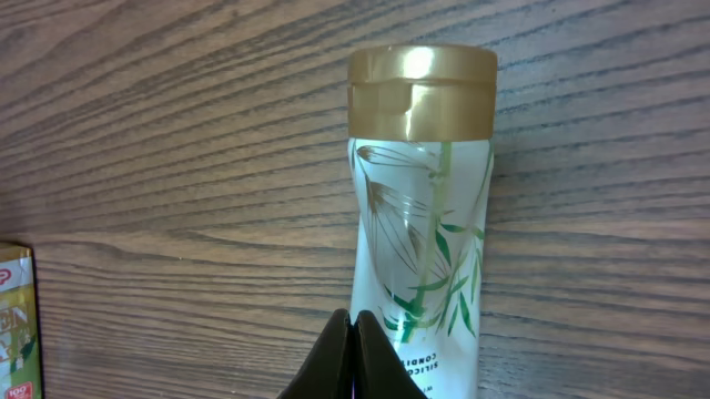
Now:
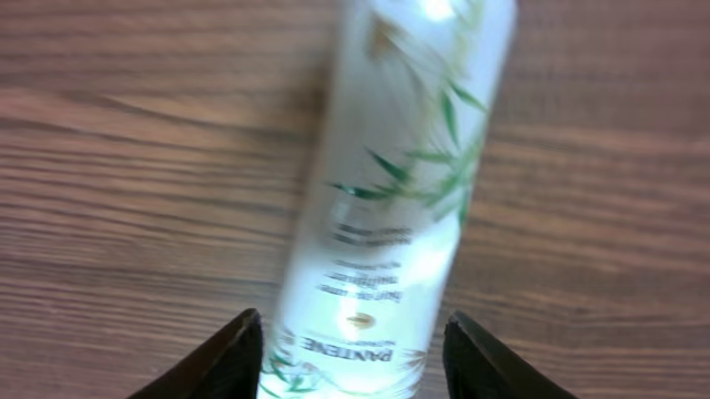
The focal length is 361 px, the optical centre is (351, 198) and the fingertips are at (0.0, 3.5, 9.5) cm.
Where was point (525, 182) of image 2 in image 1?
[551, 275]
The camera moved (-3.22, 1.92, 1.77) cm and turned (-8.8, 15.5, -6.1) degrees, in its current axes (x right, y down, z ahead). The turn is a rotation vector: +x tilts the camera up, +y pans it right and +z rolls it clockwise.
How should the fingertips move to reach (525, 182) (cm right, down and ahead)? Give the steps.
Match in image 1: (551, 275)
Lens distortion: small
Without the rotation = (551, 275) rotated by (8.8, -15.5, 6.1) degrees = (430, 227)
Parallax in x = 430 - 525 = -95 px
Pixels from centre = 430 - 351 = 79 px
Depth = (focal length × move right - pixels from centre × move ahead) / parallax = (361 × (-3.22) - 79 × 1.77) / (-95) = (-1162.42 - 139.83) / (-95) = -1302.25 / (-95) = 13.7 cm
Right of the camera = (x - centre x) × depth / focal length = (525 - 351) × 13.7 / 361 = 6.6 cm
Down from the camera = (y - centre y) × depth / focal length = (182 - 198) × 13.7 / 361 = -0.6 cm
Offset = (right, down, depth) - fingertips = (6.6, -0.6, 13.7) - (0.0, 3.5, 9.5) = (6.6, -4.1, 4.2) cm
If I closed now, would that point be between the fingertips? no
